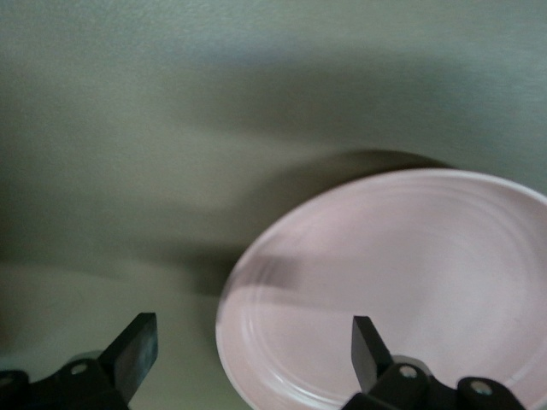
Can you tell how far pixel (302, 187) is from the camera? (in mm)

Maybe 169mm.

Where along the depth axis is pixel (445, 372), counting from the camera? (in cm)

Roughly 22cm.

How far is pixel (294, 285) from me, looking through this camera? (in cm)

The camera is 19cm from pixel (294, 285).

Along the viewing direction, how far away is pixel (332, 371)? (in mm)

Around 217mm.

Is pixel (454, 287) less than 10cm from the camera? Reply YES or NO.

NO.

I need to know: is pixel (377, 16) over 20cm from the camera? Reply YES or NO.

NO.

